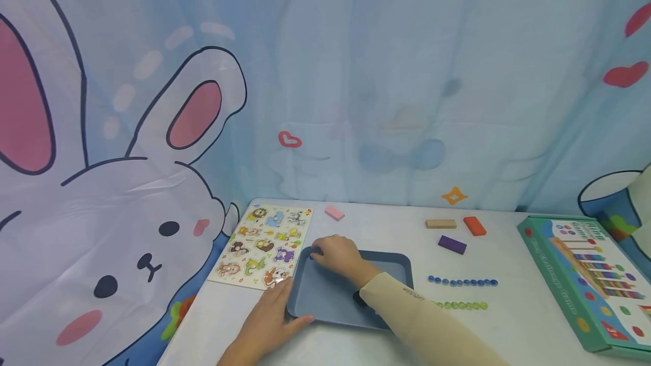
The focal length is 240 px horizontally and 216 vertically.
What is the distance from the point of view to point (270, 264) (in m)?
0.65

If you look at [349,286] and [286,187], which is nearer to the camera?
[349,286]

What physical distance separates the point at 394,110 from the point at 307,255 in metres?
0.45

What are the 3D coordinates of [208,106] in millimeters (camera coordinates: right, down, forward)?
(-240, -188, 540)

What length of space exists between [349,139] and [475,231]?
431mm

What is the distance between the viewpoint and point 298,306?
0.56 metres

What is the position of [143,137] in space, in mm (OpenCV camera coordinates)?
(-320, -92, 449)

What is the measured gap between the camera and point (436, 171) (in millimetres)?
639

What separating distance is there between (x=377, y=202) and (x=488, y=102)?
1.342 feet

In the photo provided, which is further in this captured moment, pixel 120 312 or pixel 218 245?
pixel 218 245

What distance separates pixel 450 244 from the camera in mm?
620

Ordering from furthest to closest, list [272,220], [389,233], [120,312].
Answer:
[272,220]
[389,233]
[120,312]

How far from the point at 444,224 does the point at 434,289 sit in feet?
0.66

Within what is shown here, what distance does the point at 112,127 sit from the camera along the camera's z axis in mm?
411

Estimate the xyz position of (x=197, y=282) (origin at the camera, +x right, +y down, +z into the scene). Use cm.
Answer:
(-30.6, 28.4, 62.2)

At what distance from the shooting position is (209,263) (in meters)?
0.66

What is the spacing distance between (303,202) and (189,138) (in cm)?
42.1

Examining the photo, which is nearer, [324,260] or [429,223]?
[324,260]

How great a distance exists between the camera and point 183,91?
1.555 ft

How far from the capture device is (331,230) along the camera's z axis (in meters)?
0.71

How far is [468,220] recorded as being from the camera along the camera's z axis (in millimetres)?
675

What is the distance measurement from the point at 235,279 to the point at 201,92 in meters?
0.51

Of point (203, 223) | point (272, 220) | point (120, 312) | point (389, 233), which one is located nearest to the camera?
point (120, 312)
